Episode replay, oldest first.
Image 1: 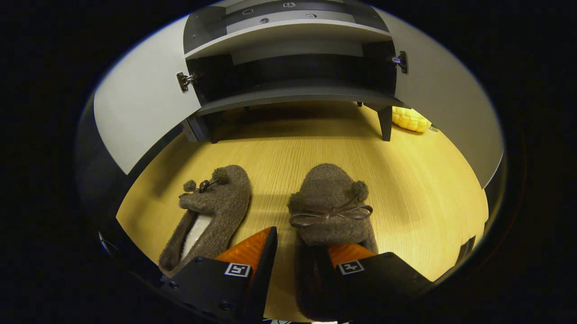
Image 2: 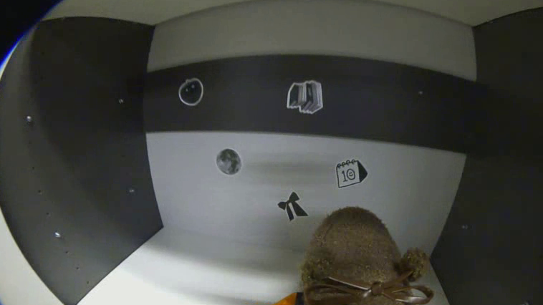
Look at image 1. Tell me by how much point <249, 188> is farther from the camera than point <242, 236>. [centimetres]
4.2 centimetres

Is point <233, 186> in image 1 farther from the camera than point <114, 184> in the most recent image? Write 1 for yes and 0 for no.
0

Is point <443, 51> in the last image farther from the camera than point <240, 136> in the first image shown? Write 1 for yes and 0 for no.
0

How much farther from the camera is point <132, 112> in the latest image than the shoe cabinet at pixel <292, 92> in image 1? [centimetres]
7.5 centimetres

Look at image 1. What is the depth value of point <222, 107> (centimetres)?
25.3 centimetres

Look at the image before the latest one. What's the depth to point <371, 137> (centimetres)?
29.3 centimetres

